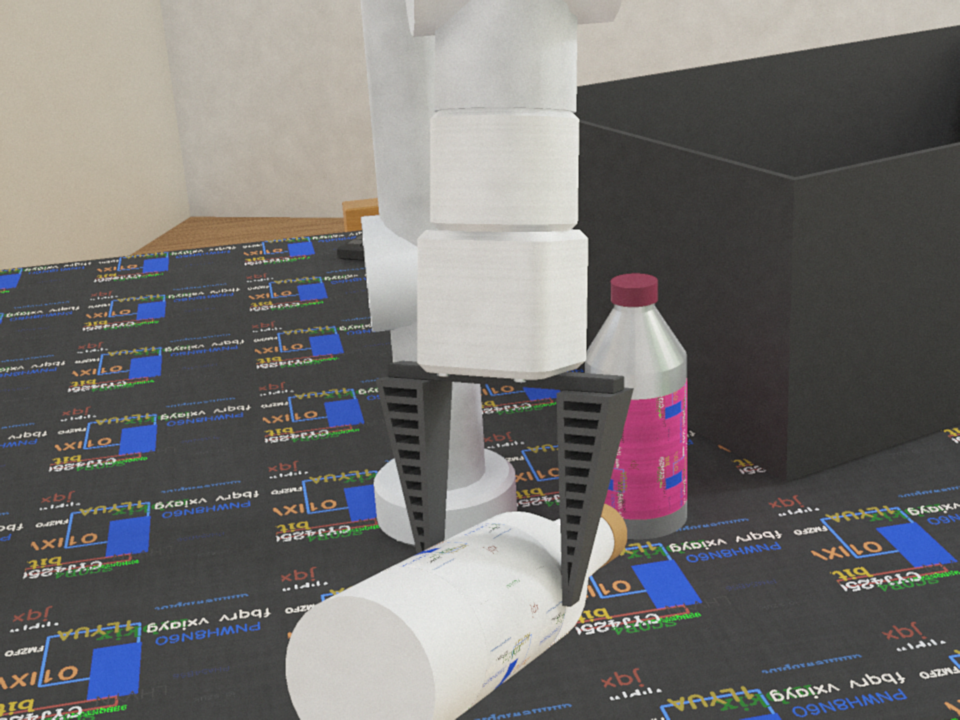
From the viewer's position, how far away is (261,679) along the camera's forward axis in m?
0.77

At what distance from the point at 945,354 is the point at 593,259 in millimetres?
291

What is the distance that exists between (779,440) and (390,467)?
277 mm

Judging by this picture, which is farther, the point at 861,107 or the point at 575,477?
the point at 861,107

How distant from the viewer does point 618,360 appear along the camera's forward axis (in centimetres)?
85.9

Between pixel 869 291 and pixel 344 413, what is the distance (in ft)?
1.44

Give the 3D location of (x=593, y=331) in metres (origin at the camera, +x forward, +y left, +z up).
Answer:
(1.147, -0.097, 0.024)

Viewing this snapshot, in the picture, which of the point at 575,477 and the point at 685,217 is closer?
the point at 575,477

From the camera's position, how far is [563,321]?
533mm

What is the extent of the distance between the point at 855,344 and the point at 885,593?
0.20 m

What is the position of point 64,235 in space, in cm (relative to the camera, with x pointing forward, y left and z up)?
(410.8, 127.2, 38.1)

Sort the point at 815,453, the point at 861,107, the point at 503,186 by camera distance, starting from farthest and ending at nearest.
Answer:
the point at 861,107 > the point at 815,453 > the point at 503,186

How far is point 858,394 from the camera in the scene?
3.173ft

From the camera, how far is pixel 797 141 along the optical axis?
4.553ft

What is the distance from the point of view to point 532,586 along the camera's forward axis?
1.730 ft

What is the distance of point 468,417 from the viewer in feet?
2.93

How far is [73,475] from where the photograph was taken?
1043mm
